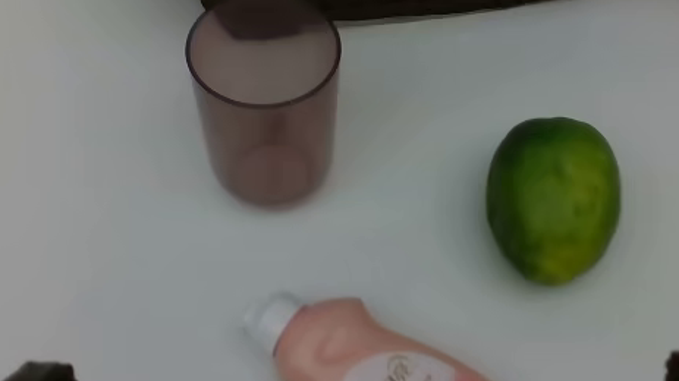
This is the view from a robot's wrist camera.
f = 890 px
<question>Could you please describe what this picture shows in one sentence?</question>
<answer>A translucent brownish cup, a green fruit and a pink bottle with a white cap rest on a white surface, with dark objects partly visible at the edges.</answer>
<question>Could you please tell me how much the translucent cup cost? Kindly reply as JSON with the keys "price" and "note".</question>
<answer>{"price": null, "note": "I'm sorry, but the cup's price can't be told from this photo."}</answer>
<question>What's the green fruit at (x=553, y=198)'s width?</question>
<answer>roughly 63 mm</answer>
